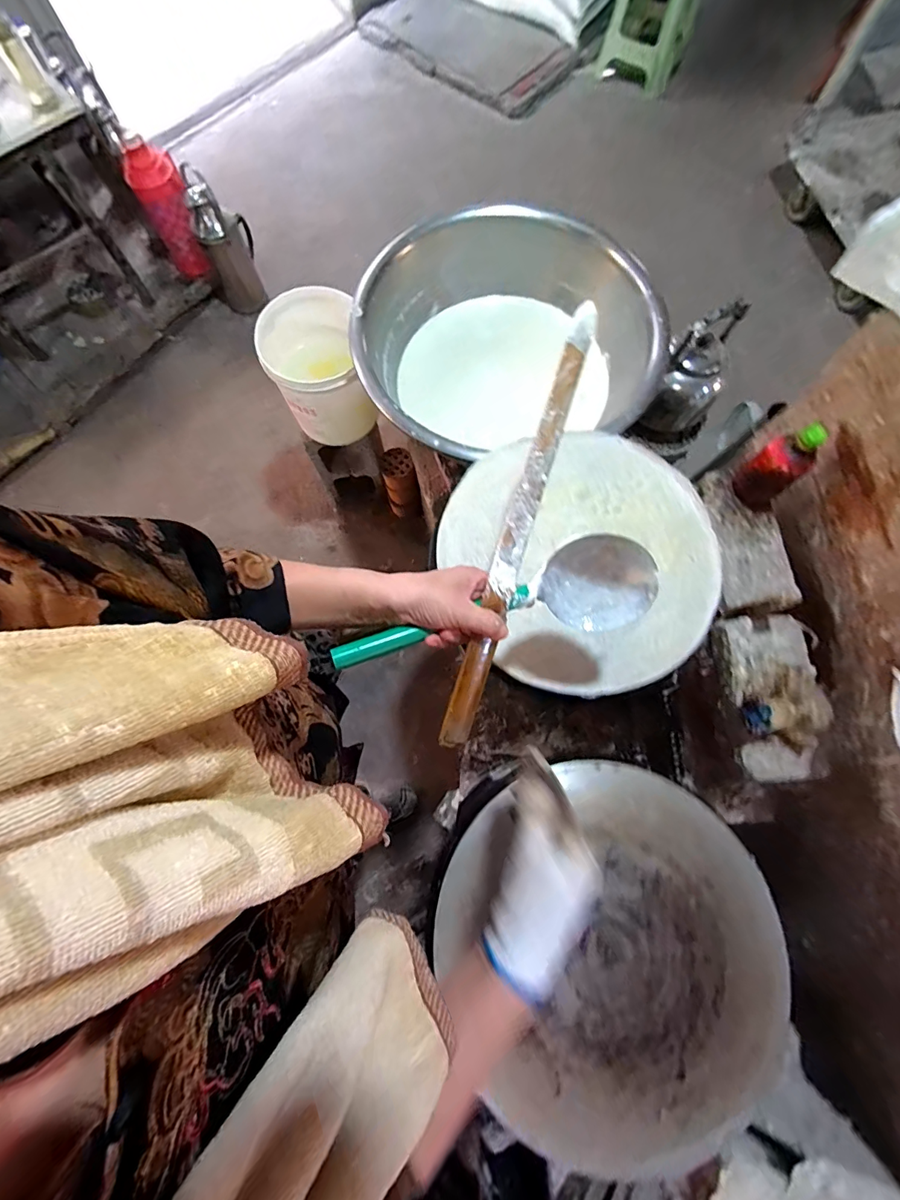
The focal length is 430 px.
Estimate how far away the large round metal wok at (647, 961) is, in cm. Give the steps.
Edges: (610, 761), (613, 1182)
Actual span ≈ 49.2 cm
Apparent span = √((613 − 610)² + (1182 − 761)²) = 421 px
Depth = focal length × actual span / apparent span = 430 × 49.2 / 421 = 50.3 cm
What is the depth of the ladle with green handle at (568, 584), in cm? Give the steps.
Edges: (332, 649), (653, 602)
Actual span ≈ 32.5 cm
Apparent span = √((653 − 332)² + (649 − 602)²) = 324 px
Depth = focal length × actual span / apparent span = 430 × 32.5 / 324 = 43.1 cm
